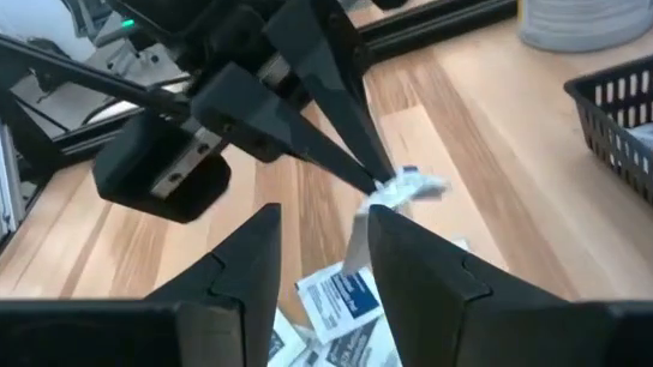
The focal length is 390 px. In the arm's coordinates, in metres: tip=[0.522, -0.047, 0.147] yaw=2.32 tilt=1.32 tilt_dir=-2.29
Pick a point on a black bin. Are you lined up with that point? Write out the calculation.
Black bin: at (619, 102)
Going straight down, the gripper lands: below the picture
Error right in the picture ≈ 0.180 m
Error up in the picture ≈ 0.151 m
Picture right, in the arm's axes = (cos(yaw), sin(yaw)) = (cos(2.32), sin(2.32)) = (-0.681, 0.732)
Picture up, in the arm's axes = (-sin(yaw), cos(yaw)) = (-0.732, -0.681)
Move = error right × picture right + error up × picture up = 0.180 × (-0.681, 0.732) + 0.151 × (-0.732, -0.681) = (-0.233, 0.029) m
New position = tip + move = (0.522, -0.047) + (-0.233, 0.029) = (0.289, -0.018) m
Distance to move = √((-0.233)² + 0.029²) = 0.235 m
Lined up (within 0.02 m)? 0.235 ≥ 0.02, so no
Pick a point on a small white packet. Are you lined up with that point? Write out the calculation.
Small white packet: at (337, 295)
Going straight down, the gripper lands: below the picture
Error right in the picture ≈ -0.032 m
Error up in the picture ≈ 0.075 m
Picture right, in the arm's axes = (cos(yaw), sin(yaw)) = (cos(2.32), sin(2.32)) = (-0.681, 0.732)
Picture up, in the arm's axes = (-sin(yaw), cos(yaw)) = (-0.732, -0.681)
Move = error right × picture right + error up × picture up = -0.032 × (-0.681, 0.732) + 0.075 × (-0.732, -0.681) = (-0.033, -0.074) m
New position = tip + move = (0.522, -0.047) + (-0.033, -0.074) = (0.489, -0.121) m
Distance to move = √((-0.033)² + (-0.074)²) = 0.081 m
Lined up (within 0.02 m)? 0.081 ≥ 0.02, so no
